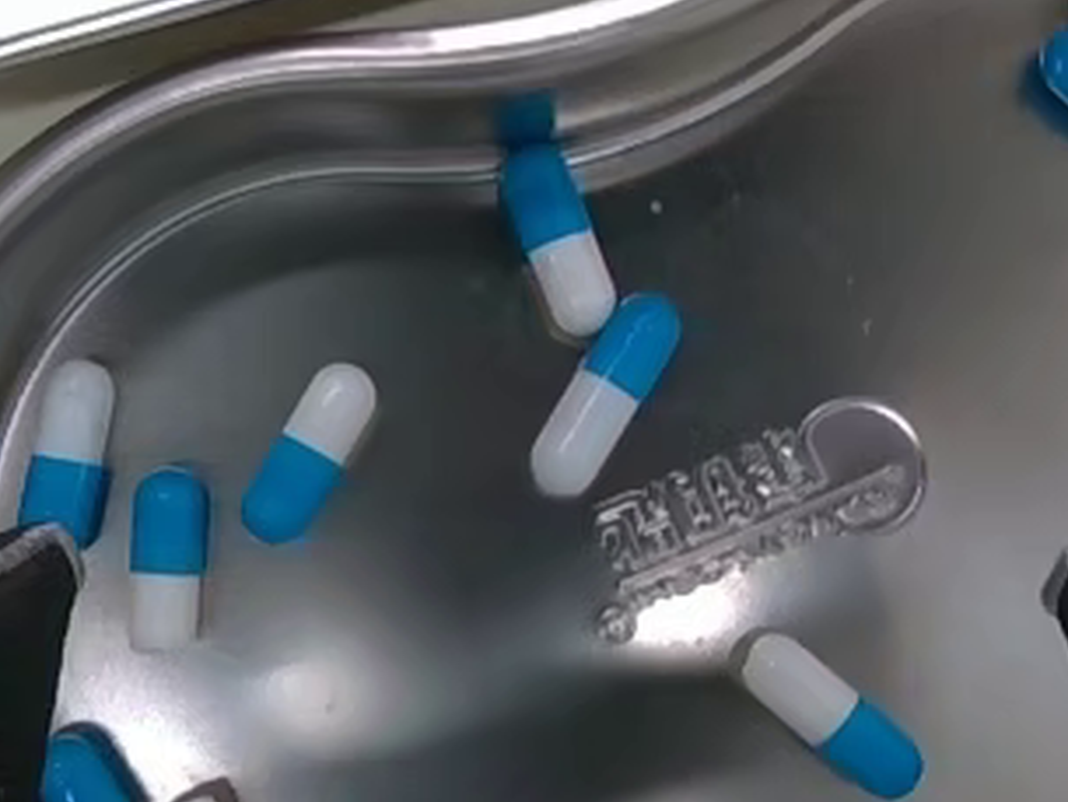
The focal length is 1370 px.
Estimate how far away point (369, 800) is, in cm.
14.6
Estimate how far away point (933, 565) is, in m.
0.15
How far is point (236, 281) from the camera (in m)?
0.14
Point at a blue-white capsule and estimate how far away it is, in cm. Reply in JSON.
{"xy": [625, 365], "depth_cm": 14.3}
